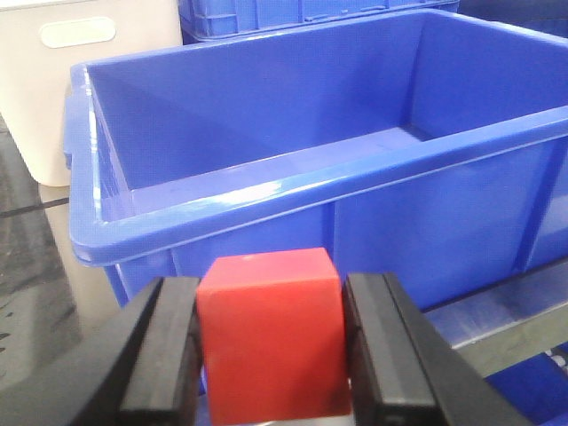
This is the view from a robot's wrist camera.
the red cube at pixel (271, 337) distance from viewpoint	10.3 centimeters
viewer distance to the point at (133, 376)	8.0 centimeters
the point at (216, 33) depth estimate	56.5 centimeters
